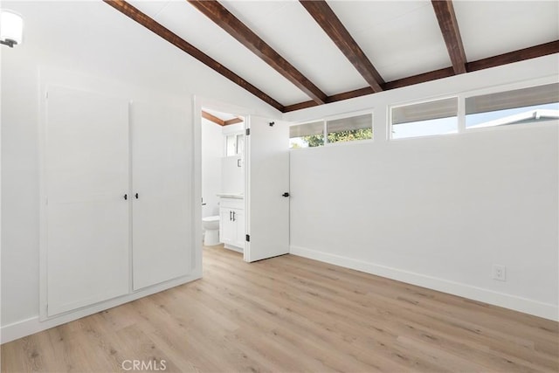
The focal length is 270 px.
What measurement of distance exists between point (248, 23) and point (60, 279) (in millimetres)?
2894

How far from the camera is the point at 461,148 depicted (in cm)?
279

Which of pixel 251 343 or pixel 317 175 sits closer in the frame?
pixel 251 343

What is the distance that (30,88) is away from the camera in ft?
7.02

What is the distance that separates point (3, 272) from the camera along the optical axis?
2.02 metres

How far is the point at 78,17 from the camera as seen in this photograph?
240cm

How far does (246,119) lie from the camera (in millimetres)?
3914

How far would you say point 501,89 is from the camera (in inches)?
103

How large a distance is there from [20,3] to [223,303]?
3.02 m

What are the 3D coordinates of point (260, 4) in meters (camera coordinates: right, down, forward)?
(-0.17, -1.67, 2.47)

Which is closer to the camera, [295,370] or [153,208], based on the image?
[295,370]

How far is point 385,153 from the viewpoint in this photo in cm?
336

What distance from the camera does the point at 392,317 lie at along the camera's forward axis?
2.34 m

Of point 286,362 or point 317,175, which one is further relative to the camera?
point 317,175

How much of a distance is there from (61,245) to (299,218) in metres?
2.95

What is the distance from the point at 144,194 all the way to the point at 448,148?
3230mm

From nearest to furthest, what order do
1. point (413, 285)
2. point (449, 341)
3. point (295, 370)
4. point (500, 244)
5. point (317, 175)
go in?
1. point (295, 370)
2. point (449, 341)
3. point (500, 244)
4. point (413, 285)
5. point (317, 175)

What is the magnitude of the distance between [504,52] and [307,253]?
10.8ft

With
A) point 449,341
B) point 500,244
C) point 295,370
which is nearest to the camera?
point 295,370

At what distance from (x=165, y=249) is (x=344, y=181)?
2.42 meters

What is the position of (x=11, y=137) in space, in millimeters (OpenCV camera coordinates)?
(-2038, -372, 2051)

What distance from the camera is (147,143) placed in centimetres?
279

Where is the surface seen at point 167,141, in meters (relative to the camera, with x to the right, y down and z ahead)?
(-1.23, -0.49, 2.96)
